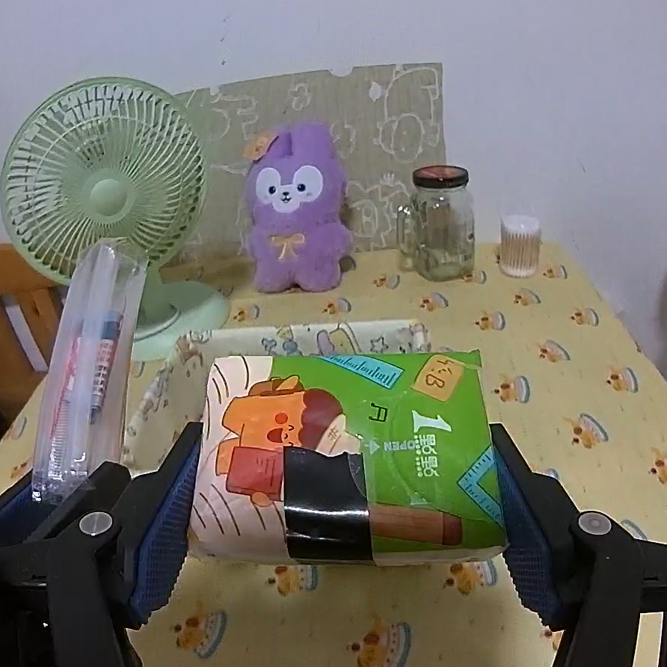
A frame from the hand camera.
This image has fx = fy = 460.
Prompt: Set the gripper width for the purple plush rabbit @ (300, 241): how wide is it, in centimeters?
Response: Around 12.0 centimeters across.

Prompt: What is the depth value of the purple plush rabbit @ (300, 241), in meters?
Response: The purple plush rabbit @ (300, 241) sits about 0.579 meters away.

